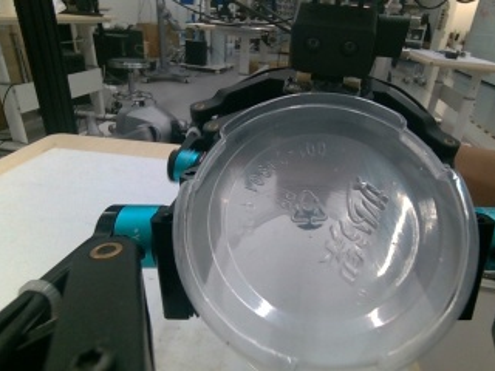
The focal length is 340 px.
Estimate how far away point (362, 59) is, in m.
0.174
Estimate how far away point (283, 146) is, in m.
0.083
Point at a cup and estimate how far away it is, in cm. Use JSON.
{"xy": [320, 232], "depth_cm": 8.2}
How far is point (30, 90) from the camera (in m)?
1.843
